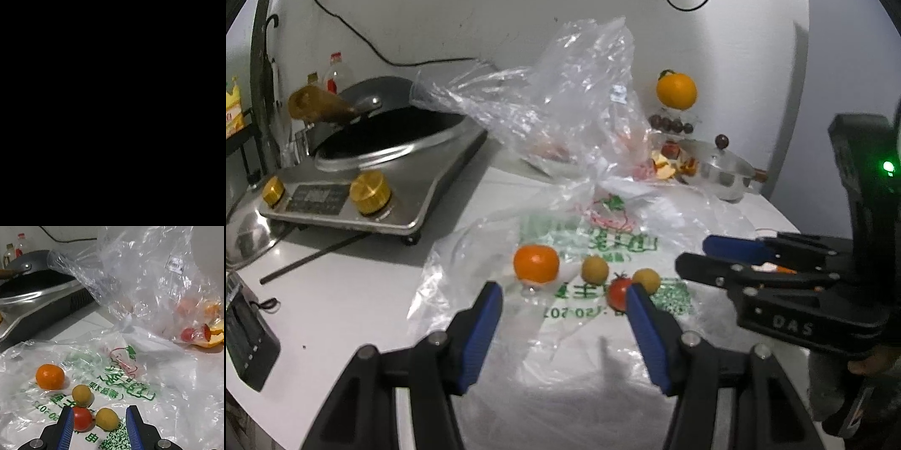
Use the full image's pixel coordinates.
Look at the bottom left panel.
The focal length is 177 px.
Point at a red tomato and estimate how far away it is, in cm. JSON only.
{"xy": [83, 418], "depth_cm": 18.7}
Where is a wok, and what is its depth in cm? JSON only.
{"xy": [33, 283], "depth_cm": 38.9}
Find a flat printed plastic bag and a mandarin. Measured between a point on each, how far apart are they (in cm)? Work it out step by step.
Flat printed plastic bag: pixel (131, 388), depth ~ 24.2 cm
Mandarin: pixel (50, 376), depth ~ 22.9 cm
Offset across the image ~ 11.2 cm
Depth offset = 24.2 - 22.9 = 1.3 cm
Total distance = sqrt(offset across the image**2 + depth offset**2) = sqrt(11.2**2 + 1.3**2) = 11.3 cm
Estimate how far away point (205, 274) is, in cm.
42.0
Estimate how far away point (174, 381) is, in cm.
20.3
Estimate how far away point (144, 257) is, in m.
0.258
